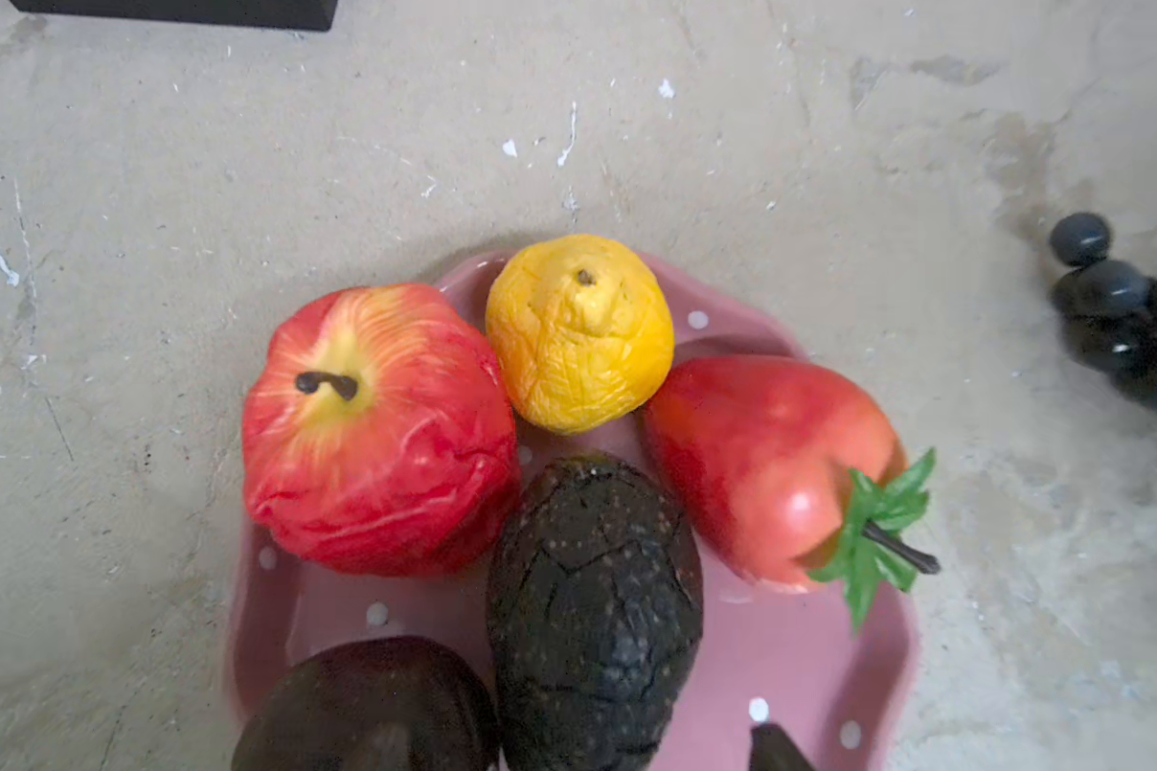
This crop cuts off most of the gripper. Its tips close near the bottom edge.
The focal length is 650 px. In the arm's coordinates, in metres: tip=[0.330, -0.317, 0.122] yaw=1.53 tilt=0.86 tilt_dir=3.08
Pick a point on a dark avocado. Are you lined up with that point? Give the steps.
Dark avocado: pixel (590, 628)
Going straight down, the gripper lands at: (570, 738)
Error right in the picture ≈ 0.005 m
Error up in the picture ≈ 0.021 m
Picture right, in the arm's axes = (cos(yaw), sin(yaw)) = (cos(1.53), sin(1.53)) = (0.041, 0.999)
Picture up, in the arm's axes = (-sin(yaw), cos(yaw)) = (-0.999, 0.041)
Move = error right · picture right + error up · picture up = 0.005 · (0.041, 0.999) + 0.021 · (-0.999, 0.041) = (-0.021, 0.006) m
New position = tip + move = (0.330, -0.317) + (-0.021, 0.006) = (0.309, -0.311) m
Distance to move = √((-0.021)² + 0.006²) = 0.022 m
Lined up (within 0.02 m)? 0.022 ≥ 0.02, so no
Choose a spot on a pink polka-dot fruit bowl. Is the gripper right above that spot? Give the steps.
Pink polka-dot fruit bowl: pixel (783, 648)
Going straight down, the gripper lands at: (570, 738)
Error right in the picture ≈ 0.065 m
Error up in the picture ≈ 0.020 m
Picture right, in the arm's axes = (cos(yaw), sin(yaw)) = (cos(1.53), sin(1.53)) = (0.041, 0.999)
Picture up, in the arm's axes = (-sin(yaw), cos(yaw)) = (-0.999, 0.041)
Move = error right · picture right + error up · picture up = 0.065 · (0.041, 0.999) + 0.020 · (-0.999, 0.041) = (-0.017, 0.066) m
New position = tip + move = (0.330, -0.317) + (-0.017, 0.066) = (0.313, -0.251) m
Distance to move = √((-0.017)² + 0.066²) = 0.068 m
Lined up (within 0.02 m)? 0.068 ≥ 0.02, so no
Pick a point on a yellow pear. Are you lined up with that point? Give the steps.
Yellow pear: pixel (582, 334)
Going straight down, the gripper lands at: (570, 738)
Error right in the picture ≈ 0.003 m
Error up in the picture ≈ 0.091 m
Picture right, in the arm's axes = (cos(yaw), sin(yaw)) = (cos(1.53), sin(1.53)) = (0.041, 0.999)
Picture up, in the arm's axes = (-sin(yaw), cos(yaw)) = (-0.999, 0.041)
Move = error right · picture right + error up · picture up = 0.003 · (0.041, 0.999) + 0.091 · (-0.999, 0.041) = (-0.091, 0.007) m
New position = tip + move = (0.330, -0.317) + (-0.091, 0.007) = (0.239, -0.310) m
Distance to move = √((-0.091)² + 0.007²) = 0.091 m
Lined up (within 0.02 m)? 0.091 ≥ 0.02, so no
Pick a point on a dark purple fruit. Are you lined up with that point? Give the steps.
Dark purple fruit: pixel (336, 689)
Going straight down, the gripper lands at: (570, 738)
Error right in the picture ≈ -0.050 m
Error up in the picture ≈ 0.010 m
Picture right, in the arm's axes = (cos(yaw), sin(yaw)) = (cos(1.53), sin(1.53)) = (0.041, 0.999)
Picture up, in the arm's axes = (-sin(yaw), cos(yaw)) = (-0.999, 0.041)
Move = error right · picture right + error up · picture up = -0.050 · (0.041, 0.999) + 0.010 · (-0.999, 0.041) = (-0.012, -0.050) m
New position = tip + move = (0.330, -0.317) + (-0.012, -0.050) = (0.318, -0.367) m
Distance to move = √((-0.012)² + (-0.050)²) = 0.051 m
Lined up (within 0.02 m)? 0.051 ≥ 0.02, so no
